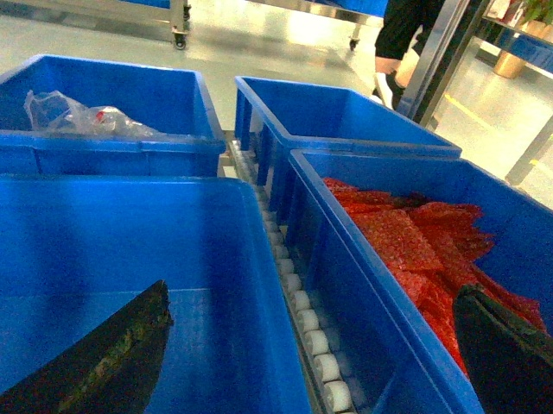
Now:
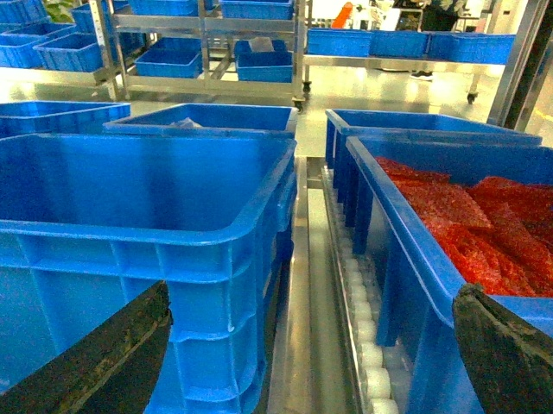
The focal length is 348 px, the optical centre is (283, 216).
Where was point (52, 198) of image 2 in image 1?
out of view
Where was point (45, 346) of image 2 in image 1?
out of view
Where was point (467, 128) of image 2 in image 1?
[383, 116]
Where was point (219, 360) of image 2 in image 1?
out of view
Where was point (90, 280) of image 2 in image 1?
out of view
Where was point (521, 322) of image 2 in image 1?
on the gripper
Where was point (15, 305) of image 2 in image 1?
out of view
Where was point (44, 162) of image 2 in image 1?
out of view
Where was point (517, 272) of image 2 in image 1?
hidden
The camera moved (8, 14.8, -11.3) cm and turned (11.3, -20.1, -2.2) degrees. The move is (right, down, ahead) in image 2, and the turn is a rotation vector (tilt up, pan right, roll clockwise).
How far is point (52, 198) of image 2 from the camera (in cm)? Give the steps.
Match in image 1: out of view, so can't triangulate
Estimated depth ≈ 57.0 cm
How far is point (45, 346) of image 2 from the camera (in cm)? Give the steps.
Match in image 1: out of view, so can't triangulate
Estimated depth ≈ 25.3 cm
